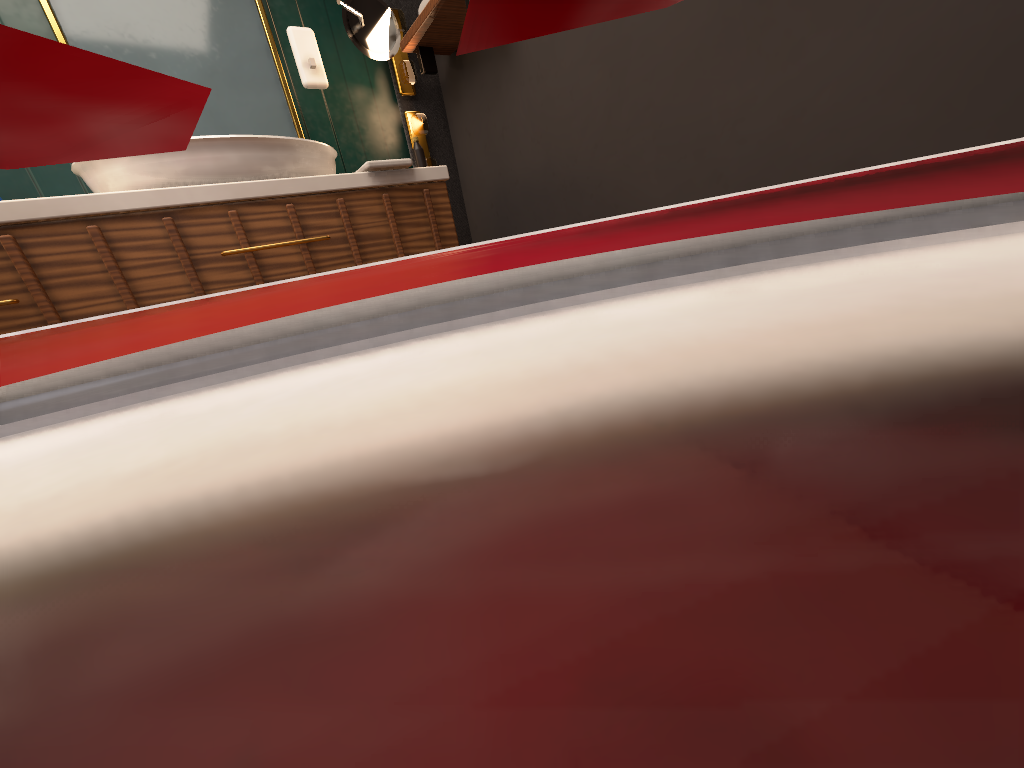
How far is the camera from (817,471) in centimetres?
10.5

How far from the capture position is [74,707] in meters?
0.080

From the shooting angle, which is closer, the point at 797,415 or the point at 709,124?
the point at 797,415

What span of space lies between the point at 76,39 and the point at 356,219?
5.348 feet

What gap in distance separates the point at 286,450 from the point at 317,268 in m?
1.691

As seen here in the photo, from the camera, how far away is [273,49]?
2245mm

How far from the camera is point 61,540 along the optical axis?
0.142 m

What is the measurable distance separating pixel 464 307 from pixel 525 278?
0.217 feet

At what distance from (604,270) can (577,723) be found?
38.7 centimetres

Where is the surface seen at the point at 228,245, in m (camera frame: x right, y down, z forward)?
(-1.031, -0.504, 1.464)

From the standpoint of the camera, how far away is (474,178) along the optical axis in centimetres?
282.9

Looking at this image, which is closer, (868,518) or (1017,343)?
(868,518)

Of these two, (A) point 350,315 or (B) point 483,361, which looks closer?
(B) point 483,361

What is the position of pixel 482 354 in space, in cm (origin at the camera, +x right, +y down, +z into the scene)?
(-2.0, -2.0, 27.3)

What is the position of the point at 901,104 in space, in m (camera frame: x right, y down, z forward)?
(1.072, -0.769, 1.107)

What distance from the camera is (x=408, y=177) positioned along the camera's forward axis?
1.761m

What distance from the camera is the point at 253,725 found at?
7.1cm

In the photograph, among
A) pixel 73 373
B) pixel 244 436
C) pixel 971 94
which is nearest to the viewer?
pixel 244 436

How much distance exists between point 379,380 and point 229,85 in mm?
2897

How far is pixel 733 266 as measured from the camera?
1.232ft

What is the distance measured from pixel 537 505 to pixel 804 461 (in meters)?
0.074

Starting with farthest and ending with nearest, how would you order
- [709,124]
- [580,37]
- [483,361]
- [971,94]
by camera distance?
[580,37], [709,124], [971,94], [483,361]

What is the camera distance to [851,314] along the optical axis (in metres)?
0.215
